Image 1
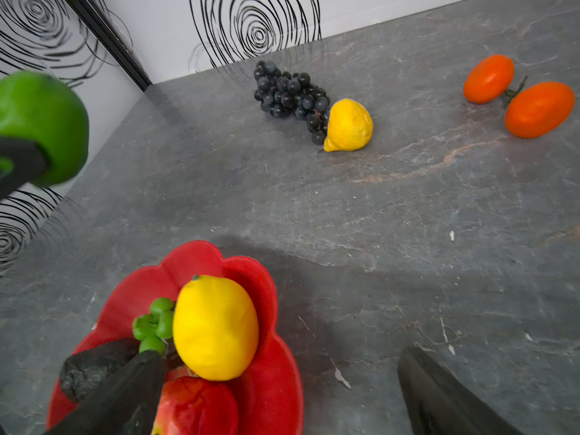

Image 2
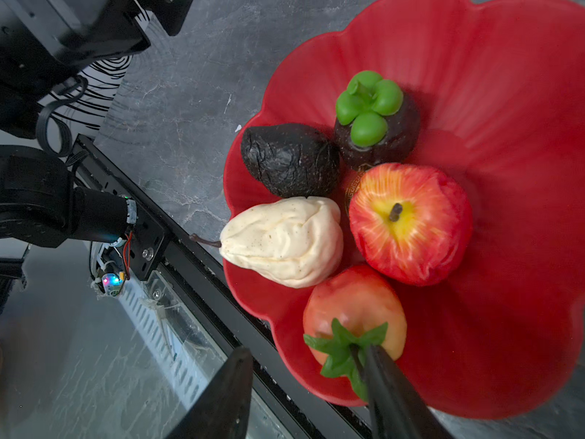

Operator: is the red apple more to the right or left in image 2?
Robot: right
